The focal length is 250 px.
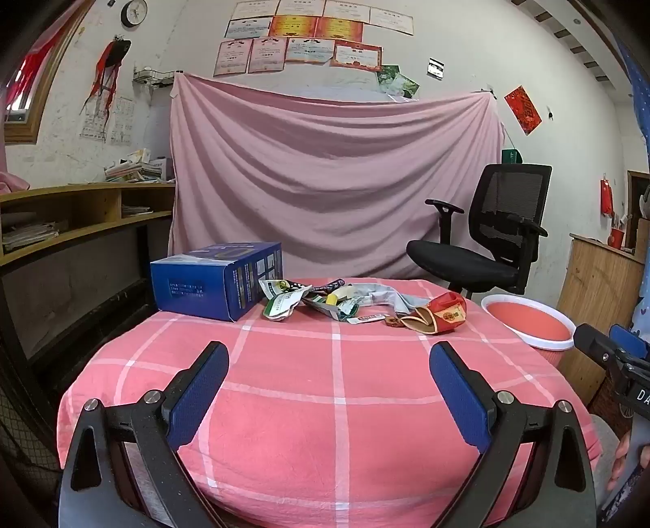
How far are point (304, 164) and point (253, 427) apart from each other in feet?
3.803

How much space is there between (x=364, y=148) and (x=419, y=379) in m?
1.169

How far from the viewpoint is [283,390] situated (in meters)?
0.194

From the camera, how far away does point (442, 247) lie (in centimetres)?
100.7

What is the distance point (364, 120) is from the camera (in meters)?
1.066

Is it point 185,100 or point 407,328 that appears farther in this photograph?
point 185,100

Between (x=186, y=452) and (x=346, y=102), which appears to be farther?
(x=346, y=102)

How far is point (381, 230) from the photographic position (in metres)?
1.228

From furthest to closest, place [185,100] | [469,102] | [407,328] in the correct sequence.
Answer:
[469,102], [185,100], [407,328]

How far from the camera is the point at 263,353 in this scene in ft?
0.796

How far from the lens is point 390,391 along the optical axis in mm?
199

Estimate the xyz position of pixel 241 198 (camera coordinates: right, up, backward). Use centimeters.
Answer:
(-40.2, 35.7, -109.6)

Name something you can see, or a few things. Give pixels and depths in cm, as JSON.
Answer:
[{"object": "big pink sheet", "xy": [333, 179], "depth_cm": 113.9}, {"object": "dark blue cardboard box", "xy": [215, 280], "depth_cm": 27.6}, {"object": "small white stick-shaped scrap", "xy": [368, 320], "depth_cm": 33.2}]

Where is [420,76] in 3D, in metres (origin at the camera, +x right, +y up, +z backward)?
(0.546, 1.143, -1.030)

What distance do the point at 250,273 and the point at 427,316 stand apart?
24.5 centimetres

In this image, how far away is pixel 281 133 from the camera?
1063 mm

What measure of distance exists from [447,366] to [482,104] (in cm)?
171.1

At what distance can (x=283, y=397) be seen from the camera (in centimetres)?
18.7
